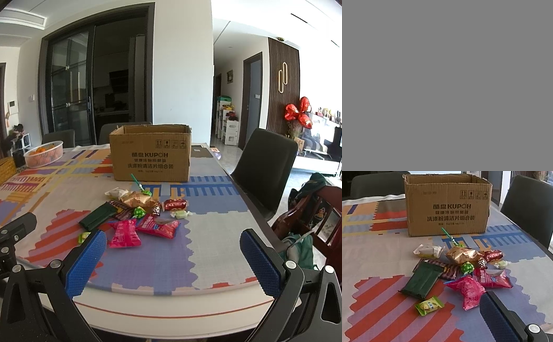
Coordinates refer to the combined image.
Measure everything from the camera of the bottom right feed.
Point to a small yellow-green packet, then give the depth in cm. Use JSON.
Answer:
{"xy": [429, 306], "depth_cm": 26.7}

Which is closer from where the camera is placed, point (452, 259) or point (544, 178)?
point (452, 259)

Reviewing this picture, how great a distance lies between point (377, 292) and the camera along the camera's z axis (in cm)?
29.6

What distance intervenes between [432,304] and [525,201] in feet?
2.821

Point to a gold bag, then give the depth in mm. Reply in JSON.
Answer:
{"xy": [460, 255], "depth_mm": 342}

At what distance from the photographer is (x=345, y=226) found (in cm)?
50.1

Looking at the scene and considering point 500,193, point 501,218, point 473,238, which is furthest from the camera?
point 500,193

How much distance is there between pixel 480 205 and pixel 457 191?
0.255 feet

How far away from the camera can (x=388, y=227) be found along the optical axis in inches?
20.15

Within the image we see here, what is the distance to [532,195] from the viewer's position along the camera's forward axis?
2.756 ft

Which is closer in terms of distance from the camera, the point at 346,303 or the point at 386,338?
the point at 386,338

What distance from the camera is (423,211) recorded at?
426 mm

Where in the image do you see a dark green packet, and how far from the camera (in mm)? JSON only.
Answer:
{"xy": [423, 283], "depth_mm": 309}

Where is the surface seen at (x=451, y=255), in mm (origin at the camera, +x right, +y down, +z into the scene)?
(9, -2, 343)

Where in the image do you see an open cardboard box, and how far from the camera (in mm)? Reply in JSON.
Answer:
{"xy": [446, 206], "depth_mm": 431}

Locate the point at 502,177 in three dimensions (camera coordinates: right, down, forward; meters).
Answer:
(1.019, -1.322, 2.669)

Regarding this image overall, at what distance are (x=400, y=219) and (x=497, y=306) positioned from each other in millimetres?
526

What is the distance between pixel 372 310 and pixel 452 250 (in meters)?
0.197

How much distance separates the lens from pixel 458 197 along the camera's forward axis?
423 mm

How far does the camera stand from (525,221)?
885 mm

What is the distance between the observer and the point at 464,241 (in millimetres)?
466
